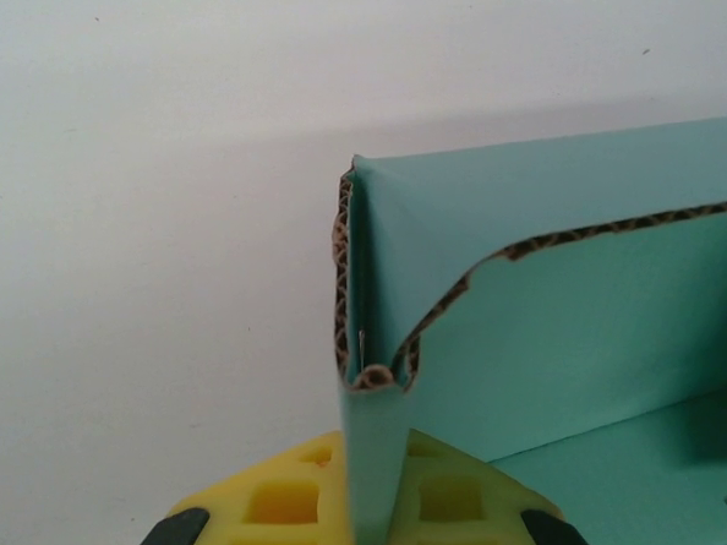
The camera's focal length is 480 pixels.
- I need to know: is pixel (674, 5) nearer the camera than pixel (216, 470) is? Return a boolean.
- false
- What depth does the camera see pixel (203, 86) at? Answer in a sentence.
- The estimated depth of pixel (203, 86) from the camera is 22.3 cm.
- Pixel (552, 11) and pixel (615, 485): which is further from the camera? Answer in a sentence.
- As for pixel (552, 11) and pixel (615, 485), the farther away is pixel (552, 11).
